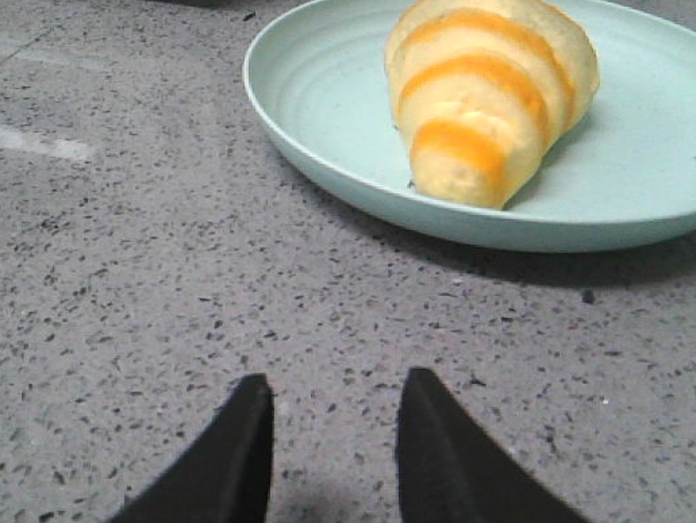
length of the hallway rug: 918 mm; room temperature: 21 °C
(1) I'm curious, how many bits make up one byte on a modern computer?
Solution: Eight bits
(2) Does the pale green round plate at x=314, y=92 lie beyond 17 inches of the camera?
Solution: Nope
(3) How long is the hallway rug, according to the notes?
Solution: The hallway rug is 918 mm long.
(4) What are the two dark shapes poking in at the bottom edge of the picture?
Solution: Probably the gripper's fingers
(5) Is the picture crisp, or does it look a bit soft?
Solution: A bit soft and grainy
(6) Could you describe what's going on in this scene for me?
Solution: A pale green plate holding a crescent-shaped roll with orange-brown stripes sits on a speckled grey surface. Two dark gripper fingers reach in from the bottom edge, and the surface between them and the plate is empty.
